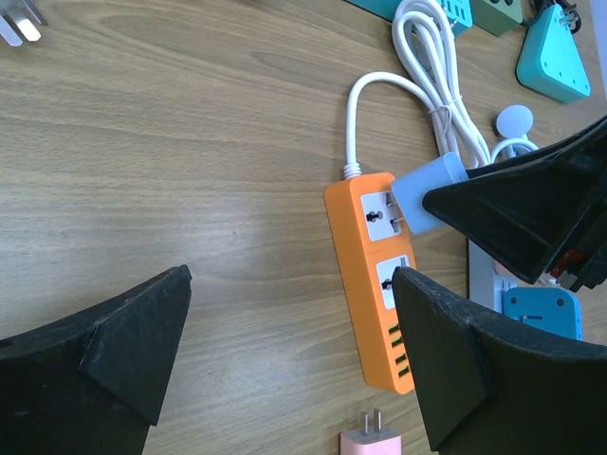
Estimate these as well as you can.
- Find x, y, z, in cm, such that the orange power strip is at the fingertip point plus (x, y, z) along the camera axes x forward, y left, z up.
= (11.1, -5.1, 1.7)
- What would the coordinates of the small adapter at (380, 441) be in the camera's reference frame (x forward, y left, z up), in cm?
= (24.8, -5.0, -14.0)
